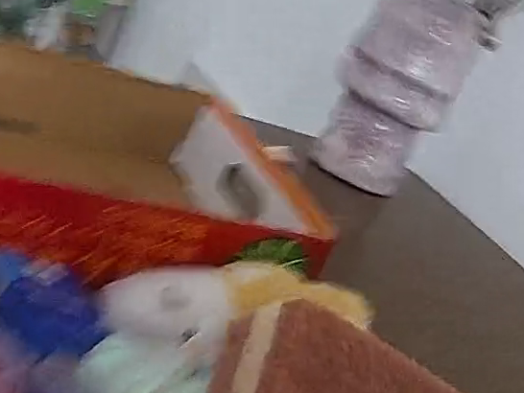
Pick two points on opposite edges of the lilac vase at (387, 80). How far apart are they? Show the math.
Real size ≈ 13.3 cm
Opposite edges: (344, 53), (444, 117)
Size in the image = √((444 - 344)² + (117 - 53)²) = 119 px
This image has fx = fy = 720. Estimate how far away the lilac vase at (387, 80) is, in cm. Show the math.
Distance from the camera = focal length · real size / size in the image = 720 · 13.3 / 119 = 80.5 cm
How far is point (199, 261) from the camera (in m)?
0.390
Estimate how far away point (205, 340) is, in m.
0.310
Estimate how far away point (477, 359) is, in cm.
55.6
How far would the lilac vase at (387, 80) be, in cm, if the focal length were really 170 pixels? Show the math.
Distance from the camera = focal length · real size / size in the image = 170 · 13.3 / 119 = 19.0 cm
